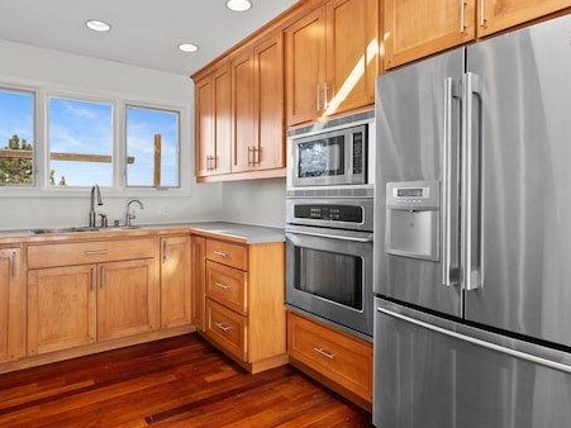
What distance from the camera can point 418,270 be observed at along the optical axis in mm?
1690

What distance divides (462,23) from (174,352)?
279 cm

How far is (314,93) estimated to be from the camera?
2.40m

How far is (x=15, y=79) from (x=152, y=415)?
2.76 m

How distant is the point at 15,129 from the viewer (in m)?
3.07

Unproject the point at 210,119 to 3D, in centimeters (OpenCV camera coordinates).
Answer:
(-71, -89, 358)

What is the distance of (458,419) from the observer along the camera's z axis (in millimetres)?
1572

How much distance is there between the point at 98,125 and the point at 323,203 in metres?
2.38

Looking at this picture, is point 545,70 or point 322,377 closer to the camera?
point 545,70

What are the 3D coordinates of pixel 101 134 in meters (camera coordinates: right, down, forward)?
(-1.70, -0.73, 3.48)

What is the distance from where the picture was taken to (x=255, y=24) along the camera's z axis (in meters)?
2.75

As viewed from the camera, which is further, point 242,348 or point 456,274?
point 242,348

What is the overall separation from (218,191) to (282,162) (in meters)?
1.62

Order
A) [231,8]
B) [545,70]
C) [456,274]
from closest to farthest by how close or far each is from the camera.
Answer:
[545,70], [456,274], [231,8]

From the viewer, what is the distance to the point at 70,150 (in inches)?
130

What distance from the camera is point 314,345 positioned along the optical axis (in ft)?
8.08

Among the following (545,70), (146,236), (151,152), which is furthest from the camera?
(151,152)

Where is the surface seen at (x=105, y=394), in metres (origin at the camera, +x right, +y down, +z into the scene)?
(-1.09, 1.08, 2.34)

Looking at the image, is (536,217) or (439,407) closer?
(536,217)

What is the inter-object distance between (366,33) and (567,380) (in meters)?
1.71

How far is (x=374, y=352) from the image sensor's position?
1954 millimetres

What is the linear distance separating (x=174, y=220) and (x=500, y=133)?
312cm

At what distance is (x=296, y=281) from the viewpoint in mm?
2582
